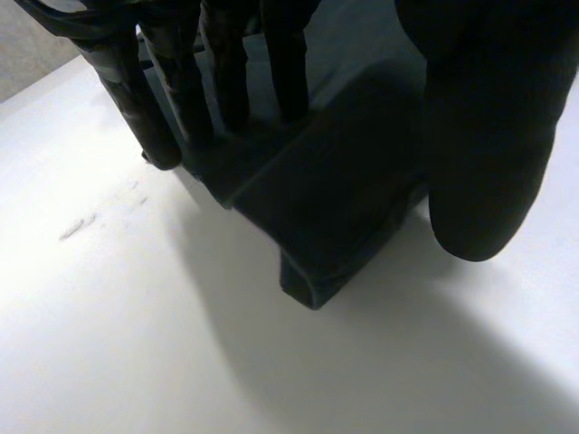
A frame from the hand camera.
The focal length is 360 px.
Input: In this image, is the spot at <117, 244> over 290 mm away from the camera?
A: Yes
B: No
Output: B
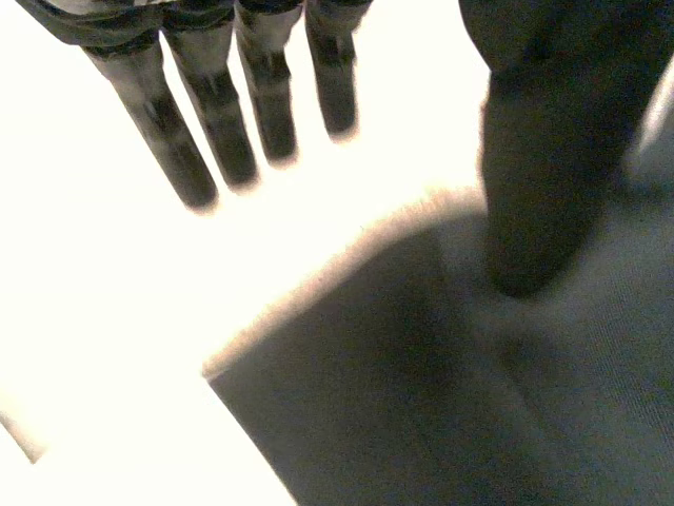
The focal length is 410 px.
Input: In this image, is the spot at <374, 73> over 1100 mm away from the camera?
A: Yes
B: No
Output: B
